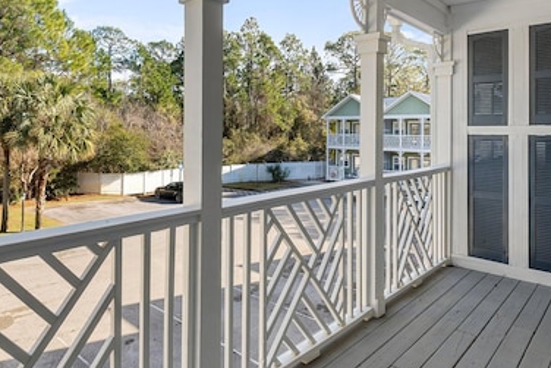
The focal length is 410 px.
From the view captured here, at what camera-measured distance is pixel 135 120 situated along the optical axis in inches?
482

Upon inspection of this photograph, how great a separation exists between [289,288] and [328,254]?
16.8 inches

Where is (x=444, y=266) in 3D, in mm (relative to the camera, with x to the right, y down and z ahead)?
(1539, 732, 4180)

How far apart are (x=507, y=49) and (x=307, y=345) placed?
3.10m

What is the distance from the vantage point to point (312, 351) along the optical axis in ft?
8.00

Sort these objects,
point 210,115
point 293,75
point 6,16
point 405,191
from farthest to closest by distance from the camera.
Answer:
point 293,75, point 6,16, point 405,191, point 210,115

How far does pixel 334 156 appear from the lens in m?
10.8

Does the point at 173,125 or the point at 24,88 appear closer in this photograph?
the point at 24,88

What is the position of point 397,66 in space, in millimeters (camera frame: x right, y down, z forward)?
(4024, -3990, 13963)

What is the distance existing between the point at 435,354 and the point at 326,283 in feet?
2.26

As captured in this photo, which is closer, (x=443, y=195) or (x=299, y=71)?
(x=443, y=195)

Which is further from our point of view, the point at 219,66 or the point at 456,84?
the point at 456,84

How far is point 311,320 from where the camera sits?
4.15 m

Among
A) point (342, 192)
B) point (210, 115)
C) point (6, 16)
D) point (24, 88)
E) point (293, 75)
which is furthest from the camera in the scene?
point (293, 75)

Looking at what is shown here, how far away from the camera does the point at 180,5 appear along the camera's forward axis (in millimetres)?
1619

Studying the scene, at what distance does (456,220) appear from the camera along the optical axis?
4.21 meters

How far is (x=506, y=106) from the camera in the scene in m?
3.84

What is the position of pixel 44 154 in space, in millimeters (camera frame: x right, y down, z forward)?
(-5522, -689, 9084)

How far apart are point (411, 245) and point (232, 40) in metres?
12.7

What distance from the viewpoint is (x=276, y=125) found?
1291 centimetres

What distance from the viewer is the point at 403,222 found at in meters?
3.56

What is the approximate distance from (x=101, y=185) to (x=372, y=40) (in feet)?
34.8

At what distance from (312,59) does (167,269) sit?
49.3 ft
